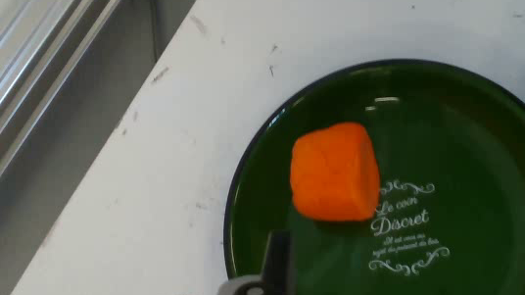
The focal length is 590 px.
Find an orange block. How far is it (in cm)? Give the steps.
Location: (336, 171)
Opposite edges: (334, 124), (334, 221)
Span in the image = 221 - 124 = 97 px
True span ~ 6.3 cm
Depth = focal length * true span / span in the image = 590 * 6.3 / 97 = 38.3 cm
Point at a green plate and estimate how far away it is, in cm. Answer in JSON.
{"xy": [489, 152], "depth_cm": 40.0}
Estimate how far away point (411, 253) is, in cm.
39.2
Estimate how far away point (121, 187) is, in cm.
46.4
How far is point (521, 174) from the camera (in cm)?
38.6
